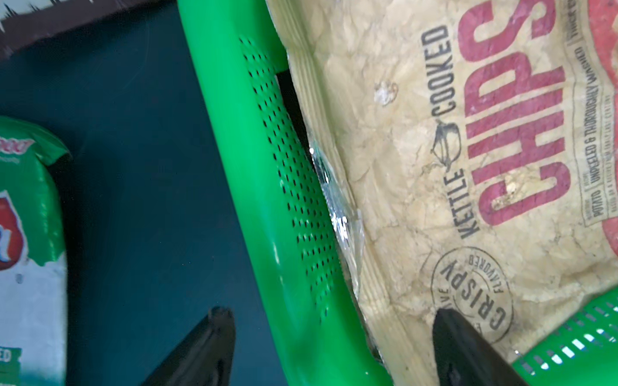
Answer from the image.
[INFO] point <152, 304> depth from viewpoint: 8.7 in
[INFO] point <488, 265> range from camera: 5.9 in
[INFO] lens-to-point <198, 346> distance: 3.3 in
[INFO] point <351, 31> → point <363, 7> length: 0.4 in
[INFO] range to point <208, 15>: 4.5 in
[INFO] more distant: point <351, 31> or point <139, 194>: point <139, 194>
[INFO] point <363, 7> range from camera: 4.5 in
